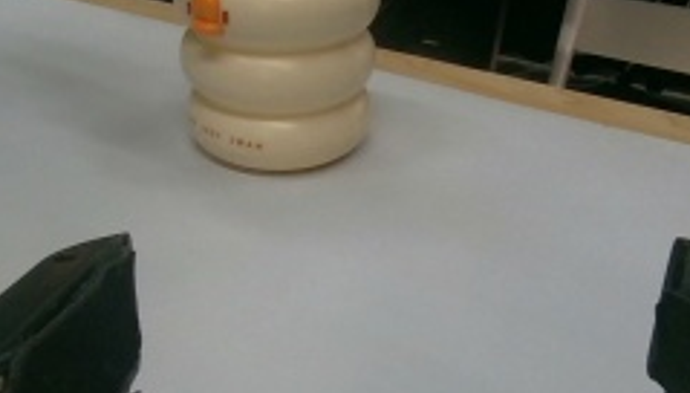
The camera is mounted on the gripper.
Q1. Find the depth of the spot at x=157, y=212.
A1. 29.6 centimetres

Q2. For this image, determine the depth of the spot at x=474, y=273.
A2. 26.8 centimetres

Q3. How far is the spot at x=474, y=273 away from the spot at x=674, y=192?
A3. 13.8 centimetres

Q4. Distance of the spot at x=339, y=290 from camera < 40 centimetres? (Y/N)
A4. Y

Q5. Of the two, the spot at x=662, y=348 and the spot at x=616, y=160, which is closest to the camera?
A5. The spot at x=662, y=348

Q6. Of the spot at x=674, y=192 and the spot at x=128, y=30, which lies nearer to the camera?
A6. The spot at x=674, y=192

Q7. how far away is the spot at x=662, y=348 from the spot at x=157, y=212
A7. 24.6 centimetres

